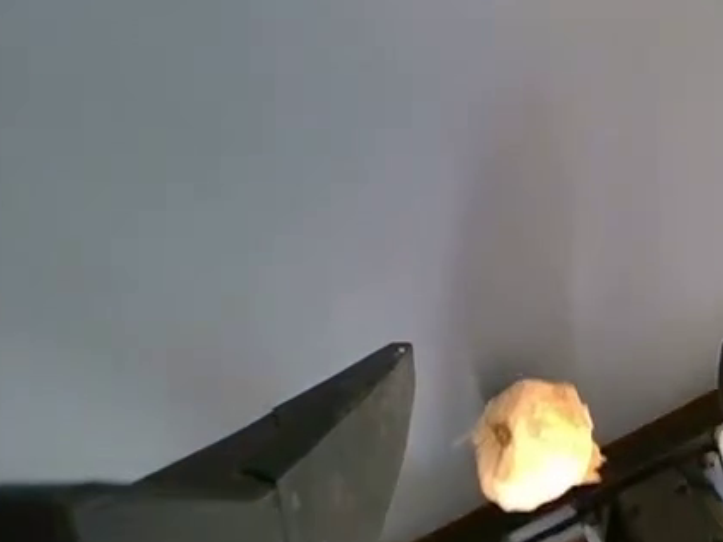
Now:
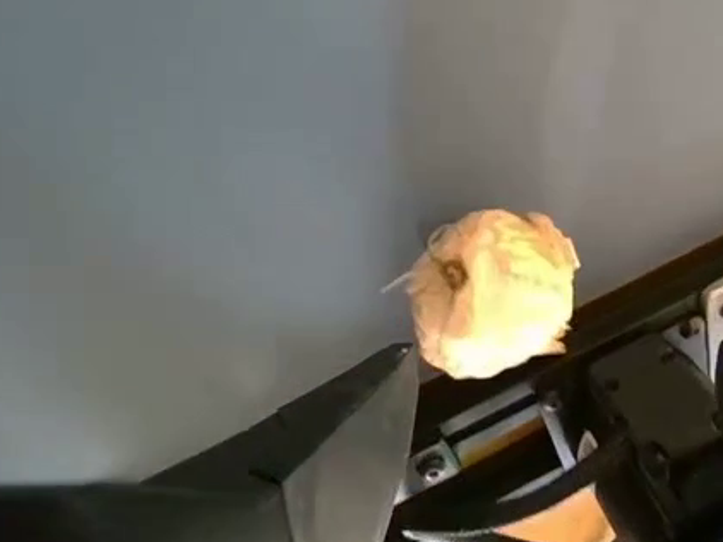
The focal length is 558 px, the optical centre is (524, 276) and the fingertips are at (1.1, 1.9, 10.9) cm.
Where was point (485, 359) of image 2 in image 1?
[526, 497]
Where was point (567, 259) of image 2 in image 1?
[584, 422]
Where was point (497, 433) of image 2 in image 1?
out of view
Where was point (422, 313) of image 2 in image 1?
[481, 460]
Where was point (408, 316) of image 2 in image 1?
[472, 461]
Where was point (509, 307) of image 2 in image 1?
[540, 461]
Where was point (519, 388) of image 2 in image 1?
[563, 510]
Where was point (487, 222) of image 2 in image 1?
[526, 394]
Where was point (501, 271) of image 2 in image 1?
[534, 434]
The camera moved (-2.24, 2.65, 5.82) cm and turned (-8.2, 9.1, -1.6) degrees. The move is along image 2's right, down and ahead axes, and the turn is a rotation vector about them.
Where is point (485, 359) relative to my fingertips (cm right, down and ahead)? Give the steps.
Match in image 1: (526, 497)
Lens distortion: small
Corrected for the turn = (526, 497) rotated by (8.2, -9.1, 1.6) degrees = (434, 410)
Parallax in x = 434 - 485 = -51 px
Pixels from centre = 434 - 524 = -90 px
Depth = (focal length * move right - pixels from centre * move ahead) / parallax = (558 * (-2.24) - (-90) * 5.82) / (-51) = (-1249.92 - (-523.8)) / (-51) = -726.12 / (-51) = 14.2 cm
Right of the camera = (x - centre x) * depth / focal length = (485 - 524) * 14.2 / 558 = -1.0 cm
Down from the camera = (y - centre y) * depth / focal length = (359 - 276) * 14.2 / 558 = 2.1 cm
From the fingertips = (right, down, depth) - fingertips = (-1.0, 2.1, 14.2) - (1.1, 1.9, 10.9) = (-2.1, 0.2, 3.3) cm
Between the fingers? no
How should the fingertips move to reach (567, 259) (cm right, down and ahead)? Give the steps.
Match in image 1: (584, 422)
Lens distortion: small
Corrected for the turn = (584, 422) rotated by (8.2, -9.1, 1.6) degrees = (492, 339)
Parallax in y = 339 - 259 = 80 px
Pixels from centre = 339 - 276 = 63 px
Depth = (focal length * move down - pixels from centre * move ahead) / parallax = (558 * 2.65 - 63 * 5.82) / 80 = (1478.7 - 366.66) / 80 = 1112.04 / 80 = 13.9 cm
Right of the camera = (x - centre x) * depth / focal length = (567 - 524) * 13.9 / 558 = 1.1 cm
Down from the camera = (y - centre y) * depth / focal length = (259 - 276) * 13.9 / 558 = -0.4 cm
From the fingertips = (right, down, depth) - fingertips = (1.1, -0.4, 13.9) - (1.1, 1.9, 10.9) = (0.0, -2.3, 3.0) cm
Between the fingers? no
